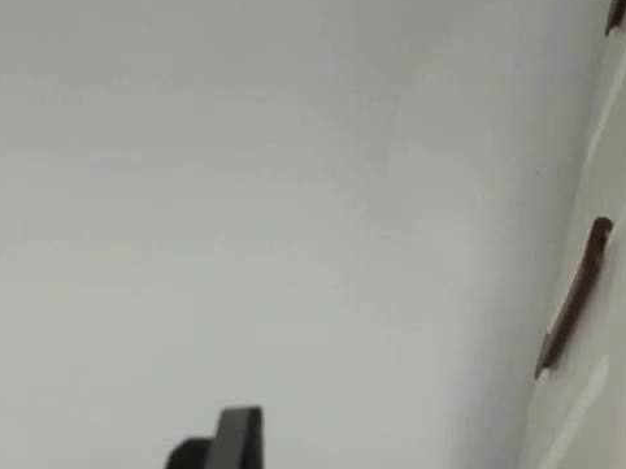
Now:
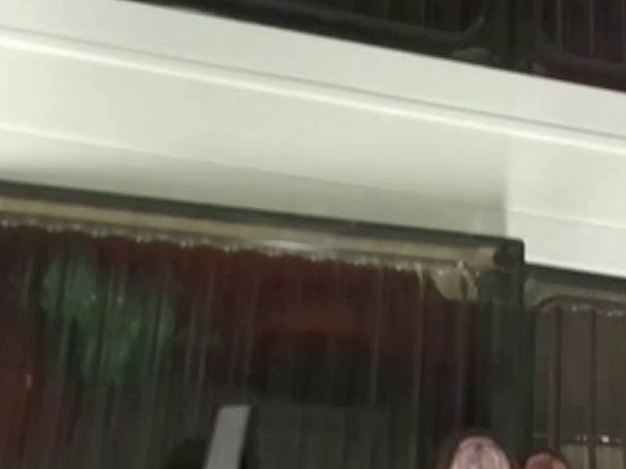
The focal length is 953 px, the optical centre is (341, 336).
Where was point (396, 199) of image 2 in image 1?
out of view
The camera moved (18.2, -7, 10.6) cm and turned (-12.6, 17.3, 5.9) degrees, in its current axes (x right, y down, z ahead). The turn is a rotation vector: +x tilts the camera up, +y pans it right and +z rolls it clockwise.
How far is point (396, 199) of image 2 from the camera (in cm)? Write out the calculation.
Match in image 1: out of view, so can't triangulate
Estimated depth ≈ 27.6 cm
